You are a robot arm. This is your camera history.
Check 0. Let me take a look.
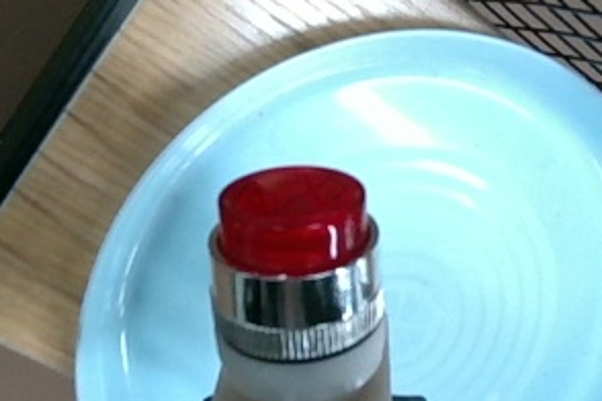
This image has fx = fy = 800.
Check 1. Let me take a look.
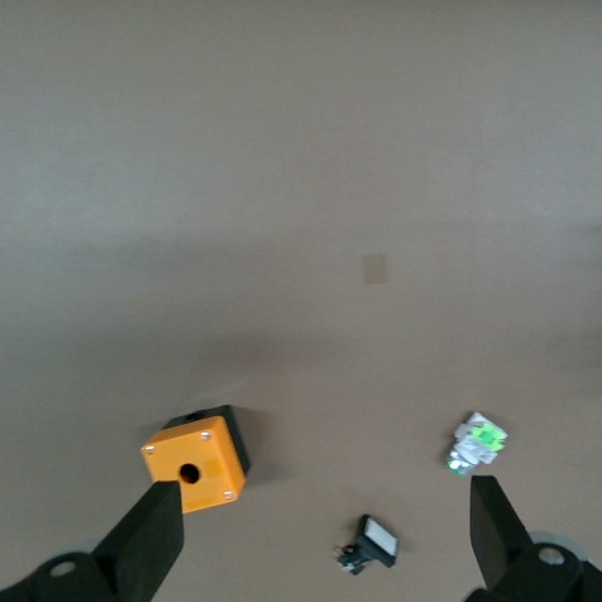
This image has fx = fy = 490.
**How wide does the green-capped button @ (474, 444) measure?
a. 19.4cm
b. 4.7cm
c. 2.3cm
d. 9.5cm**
b

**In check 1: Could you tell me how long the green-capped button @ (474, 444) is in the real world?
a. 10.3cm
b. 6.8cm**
b

